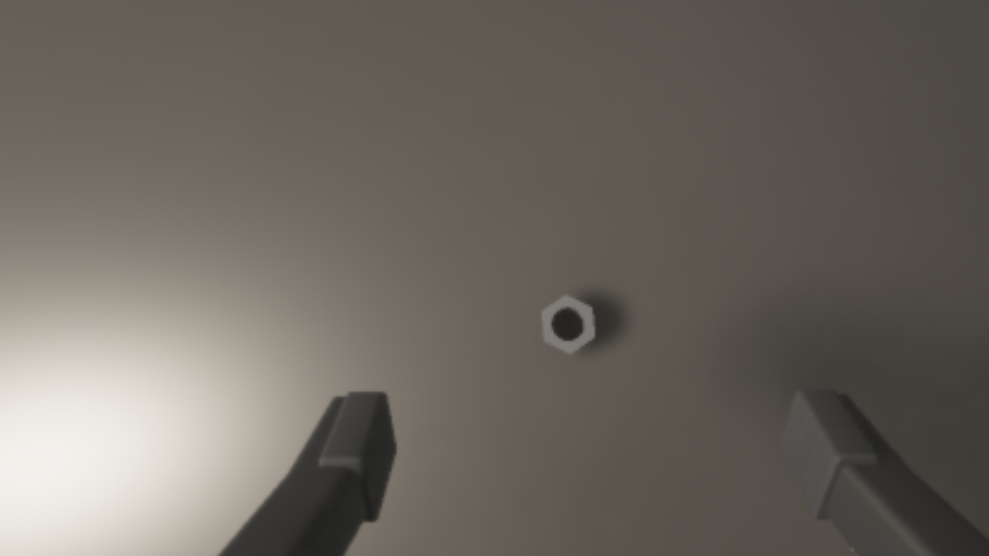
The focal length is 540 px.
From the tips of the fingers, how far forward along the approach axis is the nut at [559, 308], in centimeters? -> 6.7 cm.
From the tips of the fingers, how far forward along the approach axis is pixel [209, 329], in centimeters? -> 7.4 cm.
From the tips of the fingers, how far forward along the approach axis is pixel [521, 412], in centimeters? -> 5.2 cm.
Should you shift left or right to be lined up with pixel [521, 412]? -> Left.
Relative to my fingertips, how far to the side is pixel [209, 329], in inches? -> Left by 4.8 in.
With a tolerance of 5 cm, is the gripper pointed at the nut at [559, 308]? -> Yes.
